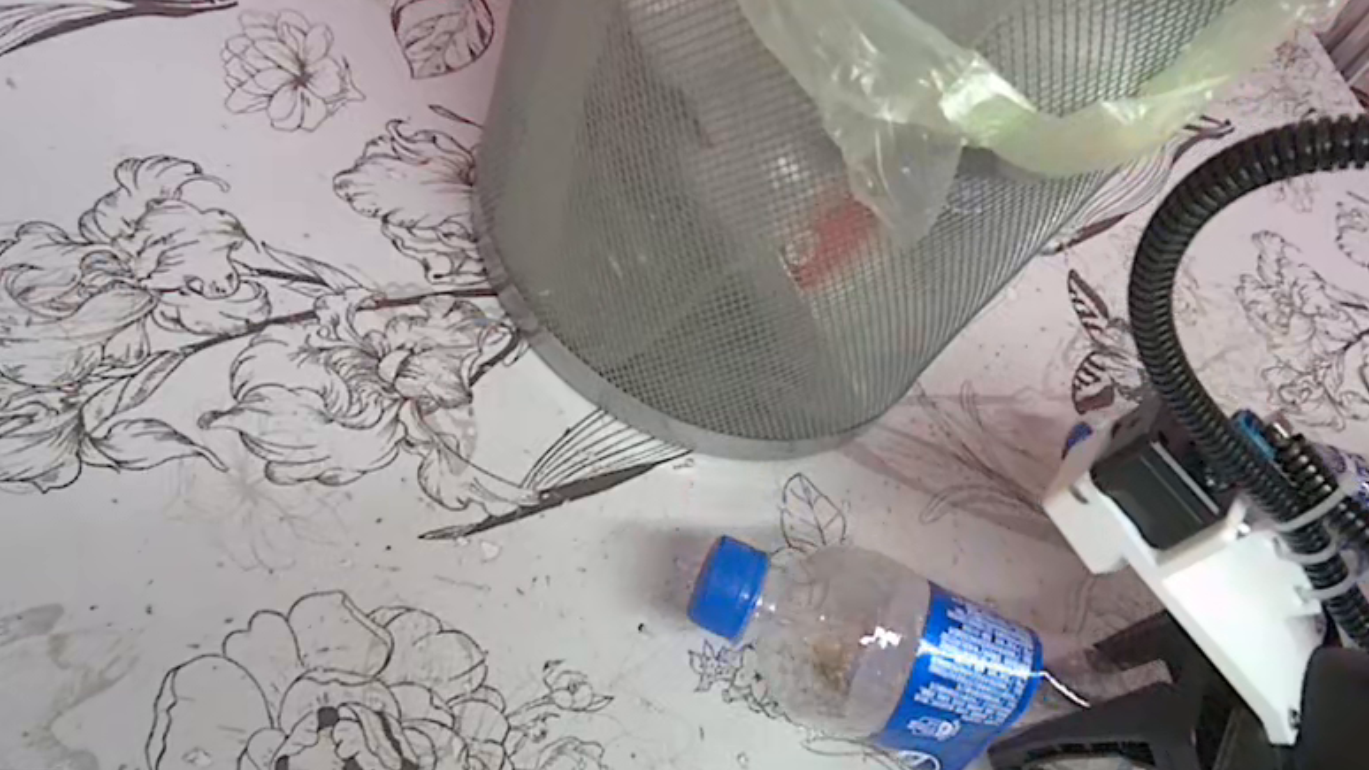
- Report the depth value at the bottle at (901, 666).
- 41.1cm
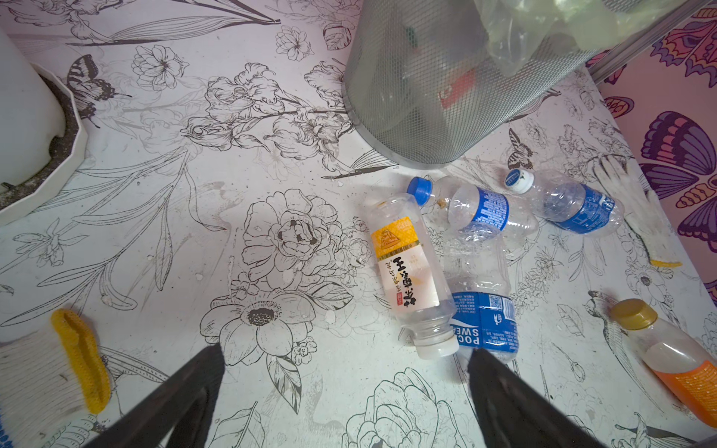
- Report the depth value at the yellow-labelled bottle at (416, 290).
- 24.4cm
